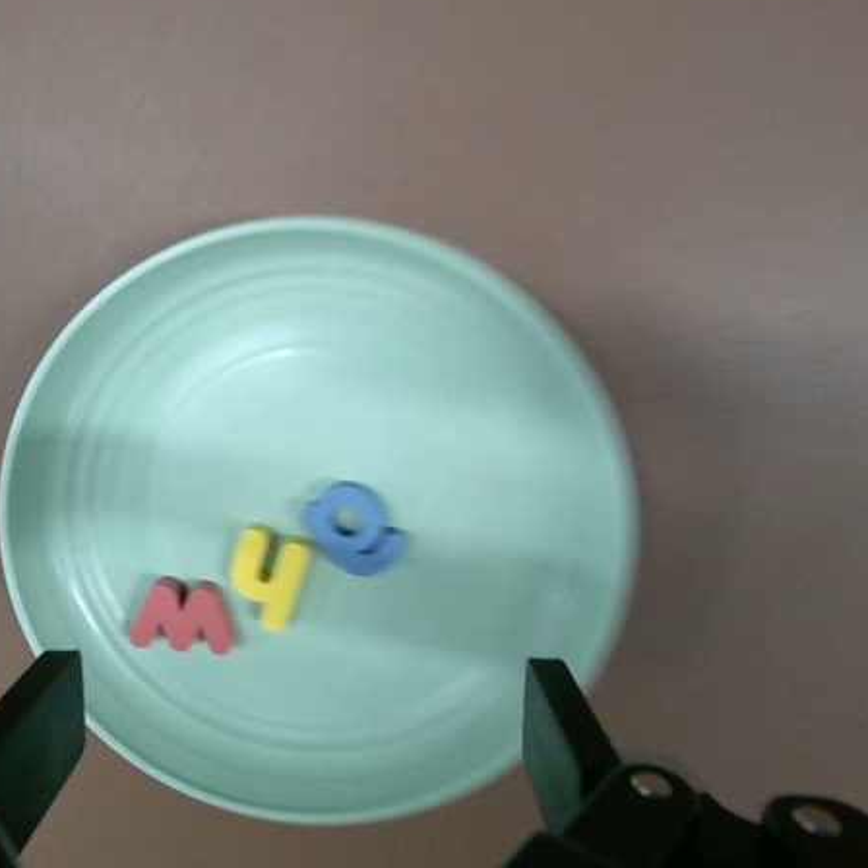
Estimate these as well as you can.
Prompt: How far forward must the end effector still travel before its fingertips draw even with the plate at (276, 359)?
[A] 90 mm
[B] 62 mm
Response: A

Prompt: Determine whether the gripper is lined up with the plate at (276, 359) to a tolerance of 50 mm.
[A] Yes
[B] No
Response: B

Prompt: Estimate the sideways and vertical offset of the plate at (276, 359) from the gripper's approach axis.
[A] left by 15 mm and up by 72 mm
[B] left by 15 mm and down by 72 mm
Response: A

